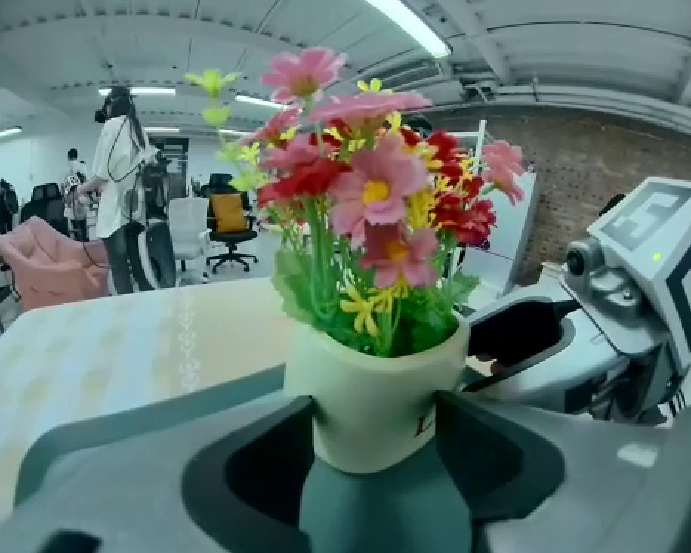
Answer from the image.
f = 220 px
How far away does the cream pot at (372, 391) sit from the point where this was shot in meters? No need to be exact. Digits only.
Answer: 0.08
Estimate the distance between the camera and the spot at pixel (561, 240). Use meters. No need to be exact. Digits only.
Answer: 1.80
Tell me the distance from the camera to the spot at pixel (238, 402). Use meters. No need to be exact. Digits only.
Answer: 0.14
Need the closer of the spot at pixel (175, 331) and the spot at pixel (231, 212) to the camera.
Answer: spot at pixel (175, 331)
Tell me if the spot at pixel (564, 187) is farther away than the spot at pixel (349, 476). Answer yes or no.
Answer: Yes.
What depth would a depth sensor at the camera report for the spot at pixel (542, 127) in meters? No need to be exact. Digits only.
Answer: 1.72
